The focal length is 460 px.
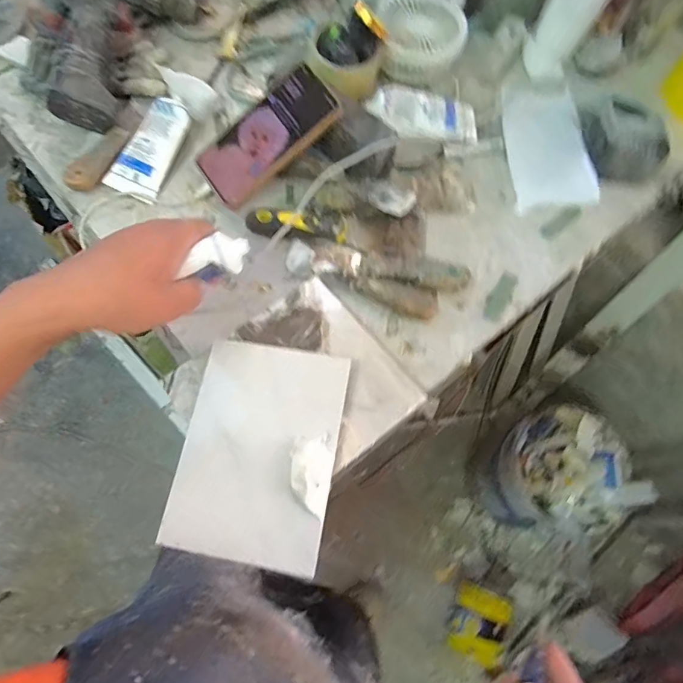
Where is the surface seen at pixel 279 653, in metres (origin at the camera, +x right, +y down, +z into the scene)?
(-0.051, 0.256, 0.365)

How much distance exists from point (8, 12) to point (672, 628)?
79.01 inches

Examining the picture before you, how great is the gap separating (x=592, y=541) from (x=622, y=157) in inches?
51.73

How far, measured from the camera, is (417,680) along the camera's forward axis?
121.6cm

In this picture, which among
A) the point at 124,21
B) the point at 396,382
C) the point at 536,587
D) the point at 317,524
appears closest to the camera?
the point at 317,524

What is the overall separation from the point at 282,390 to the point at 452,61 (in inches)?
18.79

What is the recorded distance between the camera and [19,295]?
30.8 centimetres

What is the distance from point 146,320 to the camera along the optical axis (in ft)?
1.13

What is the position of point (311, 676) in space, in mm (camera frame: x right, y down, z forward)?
(-25, 274, 364)

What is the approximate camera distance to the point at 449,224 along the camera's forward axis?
529 millimetres

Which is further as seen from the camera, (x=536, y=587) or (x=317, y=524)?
(x=536, y=587)

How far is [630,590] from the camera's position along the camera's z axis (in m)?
1.37

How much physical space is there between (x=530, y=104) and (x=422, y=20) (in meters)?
0.17

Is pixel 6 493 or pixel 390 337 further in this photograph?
pixel 6 493

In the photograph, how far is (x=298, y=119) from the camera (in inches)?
19.45

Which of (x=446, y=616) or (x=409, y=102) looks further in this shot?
(x=446, y=616)

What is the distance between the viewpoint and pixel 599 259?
42.94 inches

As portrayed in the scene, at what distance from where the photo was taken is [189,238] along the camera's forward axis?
34.4 centimetres

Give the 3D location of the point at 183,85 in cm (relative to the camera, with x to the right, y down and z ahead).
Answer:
(-19.1, -30.9, 55.2)

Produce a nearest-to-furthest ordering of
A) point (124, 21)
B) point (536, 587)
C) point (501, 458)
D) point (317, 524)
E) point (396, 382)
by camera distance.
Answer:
point (317, 524)
point (396, 382)
point (124, 21)
point (501, 458)
point (536, 587)

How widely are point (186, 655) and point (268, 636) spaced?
0.09m

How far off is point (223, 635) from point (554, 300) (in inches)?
44.41

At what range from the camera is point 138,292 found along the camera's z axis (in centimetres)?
32.8
